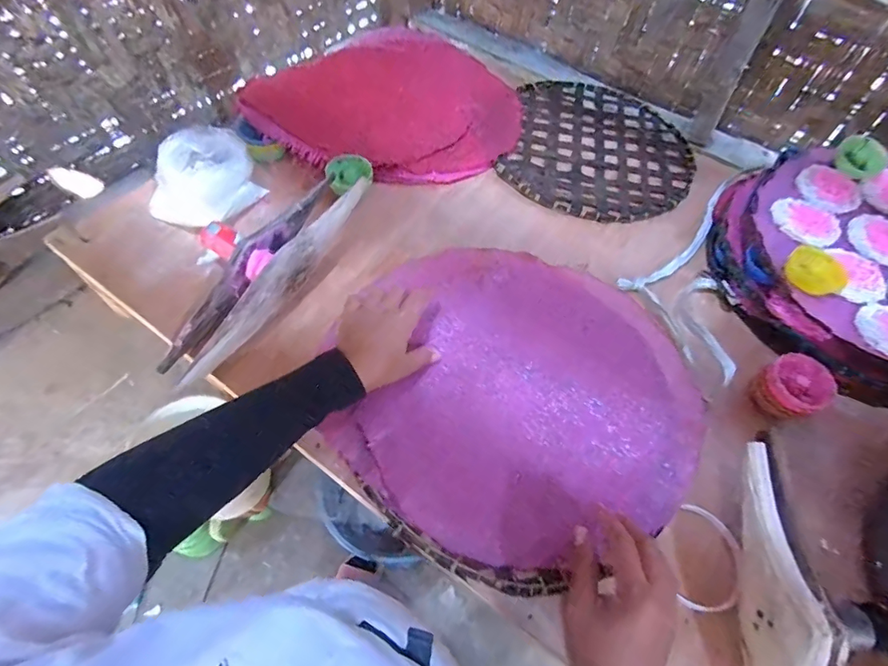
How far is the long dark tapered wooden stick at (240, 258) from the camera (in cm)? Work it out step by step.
Edges: (324, 178), (159, 372)
Real span ≈ 28.7 cm
Apparent span = sqrt((324 - 159)^2 + (372 - 178)^2) = 255 px
Focal length ≈ 440 px
Depth = focal length * real span / apparent span = 440 * 28.7 / 255 = 49.5 cm
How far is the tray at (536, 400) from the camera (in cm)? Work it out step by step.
Edges: (380, 283), (702, 417)
Real span ≈ 37.2 cm
Apparent span = sqrt((702 - 380)^2 + (417 - 283)^2) = 349 px
Depth = focal length * real span / apparent span = 440 * 37.2 / 349 = 46.9 cm
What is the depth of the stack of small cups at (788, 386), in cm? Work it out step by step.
Edges: (750, 387), (837, 387)
Real span ≈ 9.3 cm
Apparent span = 837 - 750 = 87 px
Depth = focal length * real span / apparent span = 440 * 9.3 / 87 = 47.0 cm
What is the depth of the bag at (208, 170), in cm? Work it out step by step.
Edges: (154, 191), (268, 191)
Real span ≈ 14.6 cm
Apparent span = 268 - 154 = 114 px
Depth = focal length * real span / apparent span = 440 * 14.6 / 114 = 56.4 cm
